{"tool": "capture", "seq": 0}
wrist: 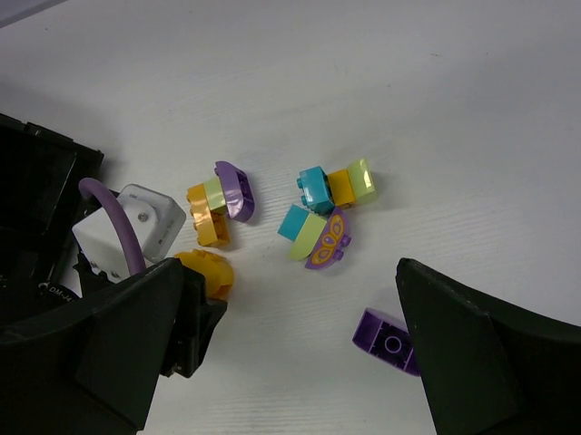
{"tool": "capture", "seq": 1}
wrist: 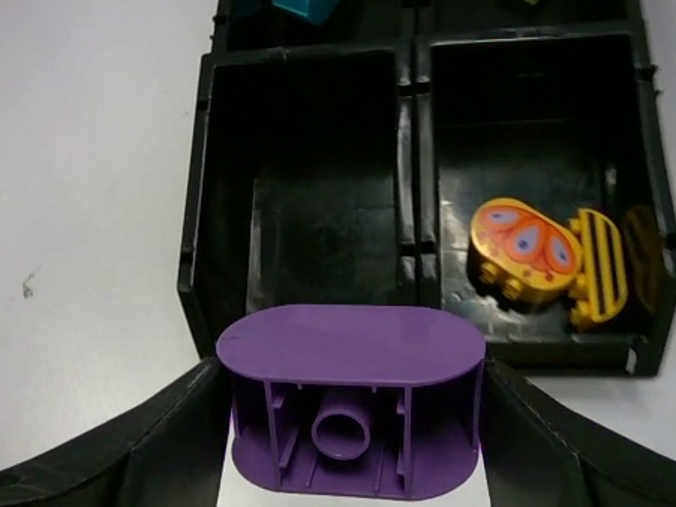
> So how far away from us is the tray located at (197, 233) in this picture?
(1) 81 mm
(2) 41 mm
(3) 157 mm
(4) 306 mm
(4)
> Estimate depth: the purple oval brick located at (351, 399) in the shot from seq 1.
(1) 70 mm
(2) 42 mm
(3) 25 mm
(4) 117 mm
(4)
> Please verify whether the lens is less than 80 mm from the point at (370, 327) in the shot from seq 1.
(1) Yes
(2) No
(2)
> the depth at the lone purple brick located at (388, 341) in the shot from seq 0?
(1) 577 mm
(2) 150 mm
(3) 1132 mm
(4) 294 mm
(4)
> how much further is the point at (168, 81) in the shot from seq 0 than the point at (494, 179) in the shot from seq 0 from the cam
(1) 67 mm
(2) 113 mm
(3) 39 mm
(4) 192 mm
(2)
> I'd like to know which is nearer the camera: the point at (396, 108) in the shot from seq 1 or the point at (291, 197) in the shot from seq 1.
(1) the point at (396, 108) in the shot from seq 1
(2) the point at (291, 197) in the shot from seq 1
(1)
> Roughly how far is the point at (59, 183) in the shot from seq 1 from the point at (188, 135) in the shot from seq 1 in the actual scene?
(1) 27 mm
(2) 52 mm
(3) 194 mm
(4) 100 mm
(4)
